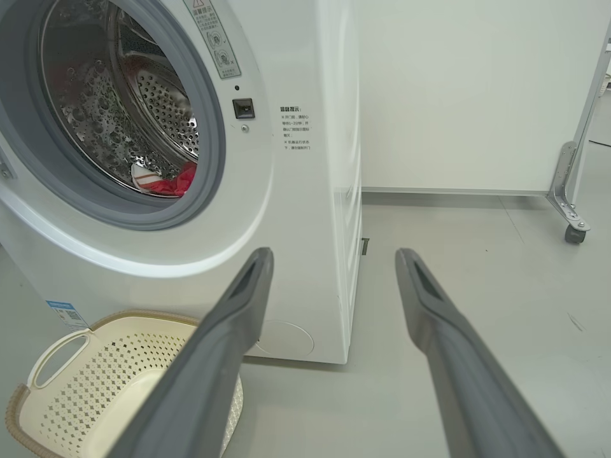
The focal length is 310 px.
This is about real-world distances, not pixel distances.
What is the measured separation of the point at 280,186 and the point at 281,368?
1.175 feet

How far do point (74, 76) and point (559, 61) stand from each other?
98.5 centimetres

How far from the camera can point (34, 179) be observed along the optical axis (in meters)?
0.441

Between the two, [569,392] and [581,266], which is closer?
[569,392]

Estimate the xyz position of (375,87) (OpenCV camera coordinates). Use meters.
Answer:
(0.179, -0.362, 0.789)

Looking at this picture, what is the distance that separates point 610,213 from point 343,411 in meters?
0.960

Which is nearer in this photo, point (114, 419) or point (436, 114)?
point (114, 419)

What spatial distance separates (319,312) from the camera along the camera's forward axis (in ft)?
1.495

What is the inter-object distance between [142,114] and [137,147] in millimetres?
92

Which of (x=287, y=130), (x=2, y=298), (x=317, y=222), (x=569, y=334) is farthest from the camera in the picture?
(x=2, y=298)

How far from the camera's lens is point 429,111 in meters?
0.794

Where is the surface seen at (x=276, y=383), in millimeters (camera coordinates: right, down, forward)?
(-49, 260, 531)

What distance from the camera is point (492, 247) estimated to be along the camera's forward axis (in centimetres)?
78.2

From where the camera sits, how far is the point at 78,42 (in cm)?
53.2

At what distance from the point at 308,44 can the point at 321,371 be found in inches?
19.32

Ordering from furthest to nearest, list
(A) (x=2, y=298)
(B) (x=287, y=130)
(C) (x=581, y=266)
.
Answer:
(A) (x=2, y=298) > (C) (x=581, y=266) > (B) (x=287, y=130)

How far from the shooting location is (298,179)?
1.113ft

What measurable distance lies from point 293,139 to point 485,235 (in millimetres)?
727

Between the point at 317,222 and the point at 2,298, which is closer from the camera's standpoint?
the point at 317,222

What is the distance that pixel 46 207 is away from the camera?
0.464m

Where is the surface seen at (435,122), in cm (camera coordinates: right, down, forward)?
(34.0, -28.1, 80.8)

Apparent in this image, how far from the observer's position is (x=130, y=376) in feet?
1.826

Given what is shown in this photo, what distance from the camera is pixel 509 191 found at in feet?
2.863
